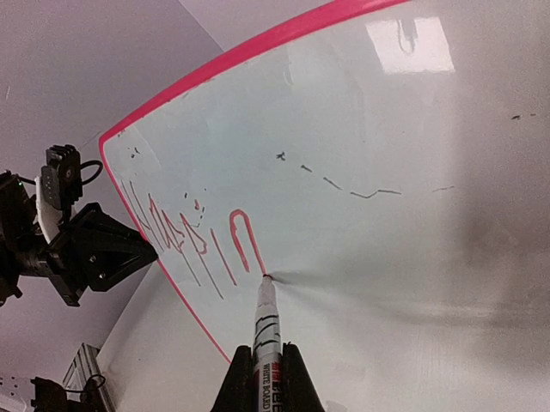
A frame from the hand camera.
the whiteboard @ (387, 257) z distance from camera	3.7 in
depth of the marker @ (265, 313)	4.4 in
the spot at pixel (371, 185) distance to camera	3.3 in
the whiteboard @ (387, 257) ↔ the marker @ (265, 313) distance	2.0 in
